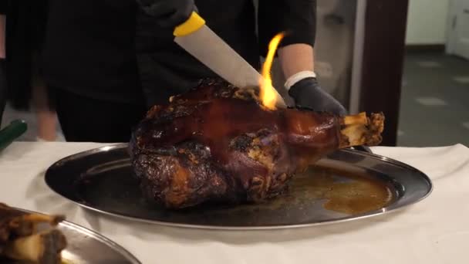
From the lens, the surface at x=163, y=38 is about 1.83 meters away.
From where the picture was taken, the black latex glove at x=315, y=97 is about 1.80 meters away.
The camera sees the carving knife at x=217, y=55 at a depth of 1.48 meters.
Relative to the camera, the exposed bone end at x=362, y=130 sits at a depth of 1.45 meters.
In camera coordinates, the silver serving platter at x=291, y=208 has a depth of 1.37 meters.
